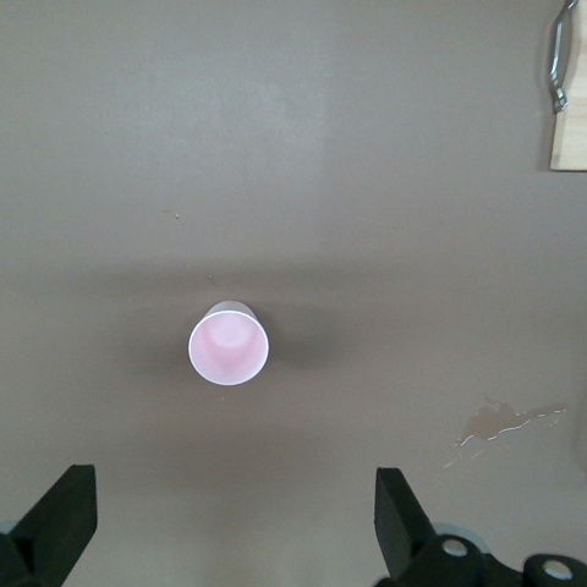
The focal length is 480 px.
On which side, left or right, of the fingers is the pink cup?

Left

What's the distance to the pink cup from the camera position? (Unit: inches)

21.2 in

